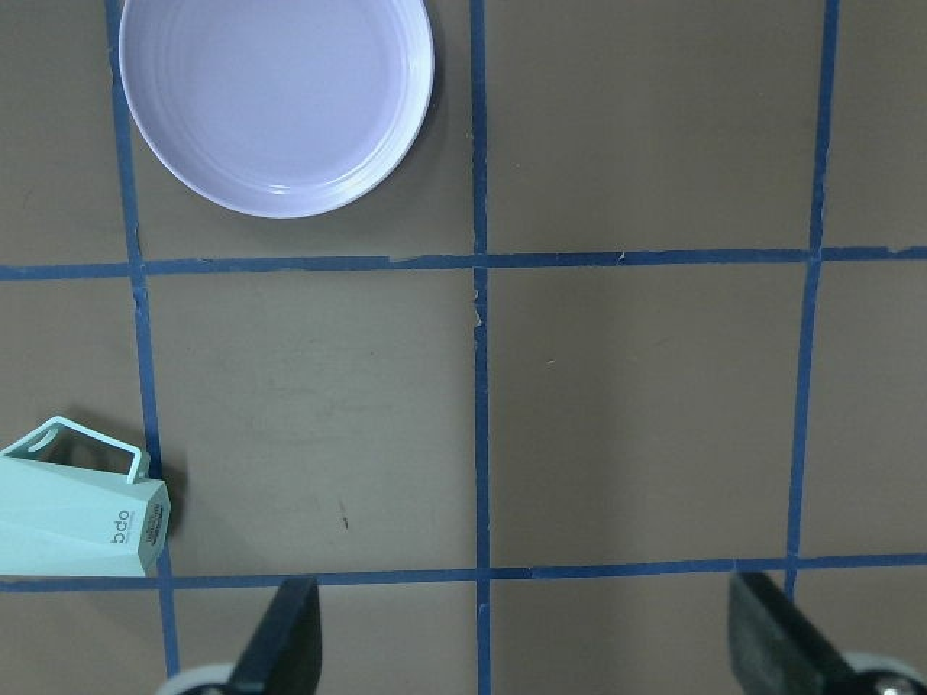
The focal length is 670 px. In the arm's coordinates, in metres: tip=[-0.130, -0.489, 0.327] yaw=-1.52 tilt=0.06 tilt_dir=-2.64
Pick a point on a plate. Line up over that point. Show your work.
Plate: pixel (281, 107)
Going straight down, the gripper lands at: (472, 357)
Gap right in the picture ≈ -0.128 m
Gap up in the picture ≈ 0.175 m
Picture right, in the arm's axes = (cos(yaw), sin(yaw)) = (cos(-1.52), sin(-1.52)) = (0.051, -0.999)
Picture up, in the arm's axes = (-sin(yaw), cos(yaw)) = (0.999, 0.051)
Move = gap right × picture right + gap up × picture up = -0.128 × (0.051, -0.999) + 0.175 × (0.999, 0.051) = (0.168, 0.137) m
Goal = tip + move = (-0.130, -0.489) + (0.168, 0.137) = (0.038, -0.352) m
Length of the move = √(0.168² + 0.137²) = 0.217 m
Lined up already (within 0.02 m)? 0.217 ≥ 0.02, so no
